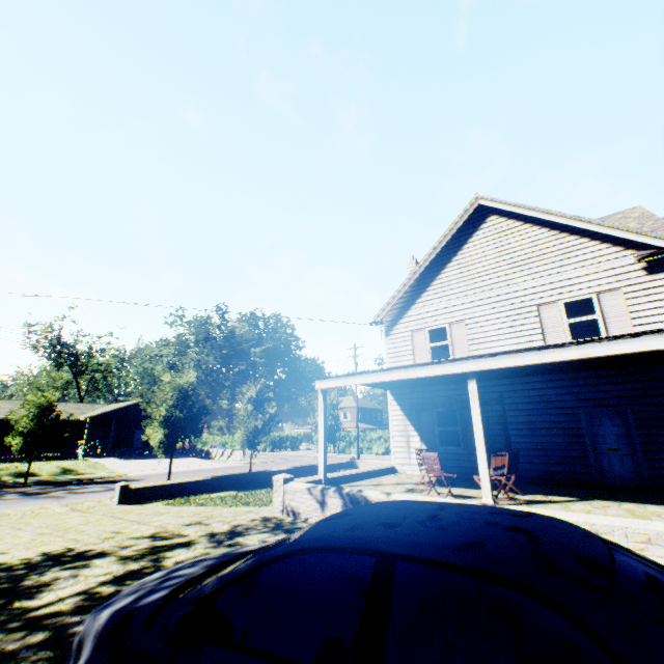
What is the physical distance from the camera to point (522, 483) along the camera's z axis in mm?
10734

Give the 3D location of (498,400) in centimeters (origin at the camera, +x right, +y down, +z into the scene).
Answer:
(620, 257, 1236)

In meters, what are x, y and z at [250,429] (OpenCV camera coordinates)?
(-5.95, 7.09, 24.27)

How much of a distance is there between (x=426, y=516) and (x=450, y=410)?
40.6 feet

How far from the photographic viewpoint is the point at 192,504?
44.5 ft

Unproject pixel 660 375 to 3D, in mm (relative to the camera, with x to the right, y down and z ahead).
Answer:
(9721, 1275, 9828)

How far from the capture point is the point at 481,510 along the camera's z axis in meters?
2.30

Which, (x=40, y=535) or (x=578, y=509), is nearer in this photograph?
(x=578, y=509)

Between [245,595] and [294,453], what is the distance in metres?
53.1

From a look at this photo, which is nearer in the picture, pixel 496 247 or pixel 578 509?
pixel 578 509

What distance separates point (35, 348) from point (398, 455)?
74422 millimetres

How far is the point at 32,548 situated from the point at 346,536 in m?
8.88

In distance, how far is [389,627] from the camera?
156 cm

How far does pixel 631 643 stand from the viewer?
1222 millimetres

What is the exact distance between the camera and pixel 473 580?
1529 mm

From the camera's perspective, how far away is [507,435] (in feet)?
39.1

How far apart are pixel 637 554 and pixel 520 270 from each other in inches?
505

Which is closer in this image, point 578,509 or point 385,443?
point 578,509

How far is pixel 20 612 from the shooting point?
427 centimetres

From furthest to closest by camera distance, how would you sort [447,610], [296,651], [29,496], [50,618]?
[29,496] → [50,618] → [296,651] → [447,610]

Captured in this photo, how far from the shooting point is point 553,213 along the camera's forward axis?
12.1 m

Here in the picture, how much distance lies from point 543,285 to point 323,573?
13.4 m

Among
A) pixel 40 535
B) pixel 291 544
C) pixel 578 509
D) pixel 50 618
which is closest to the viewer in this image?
pixel 291 544
